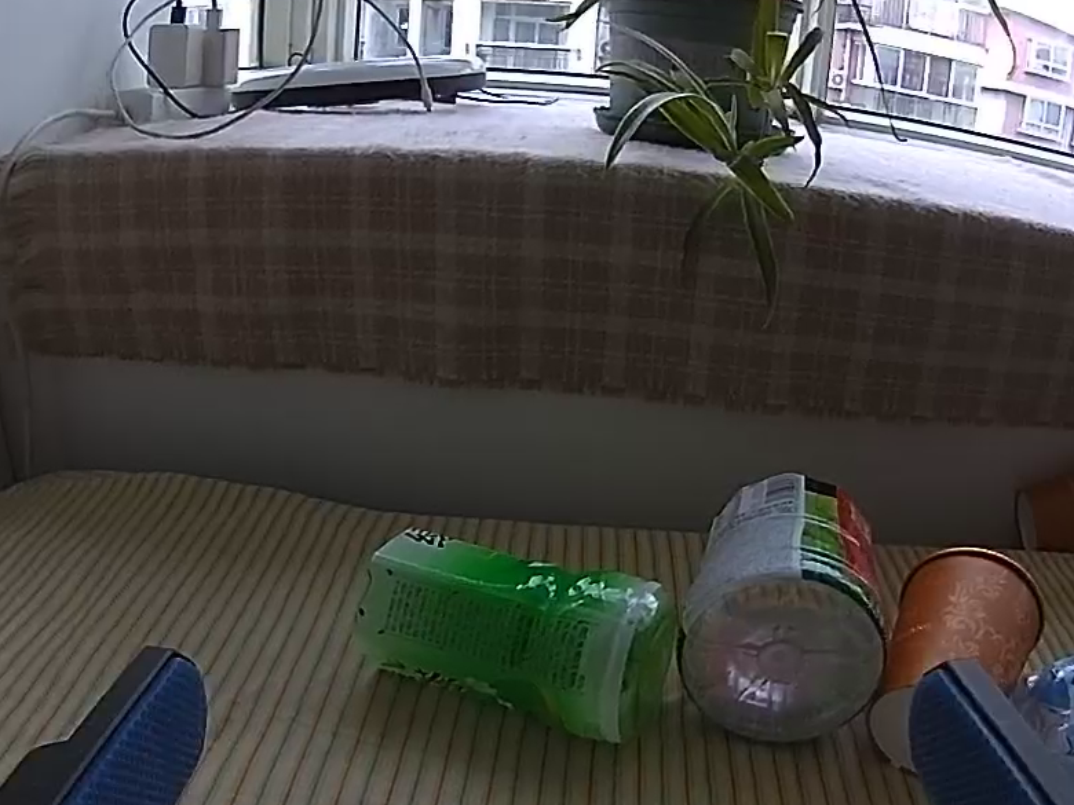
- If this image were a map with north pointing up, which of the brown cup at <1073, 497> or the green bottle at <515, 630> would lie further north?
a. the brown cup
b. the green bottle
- a.
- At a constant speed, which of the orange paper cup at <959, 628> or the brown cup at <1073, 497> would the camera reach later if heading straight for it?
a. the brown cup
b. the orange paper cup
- a.
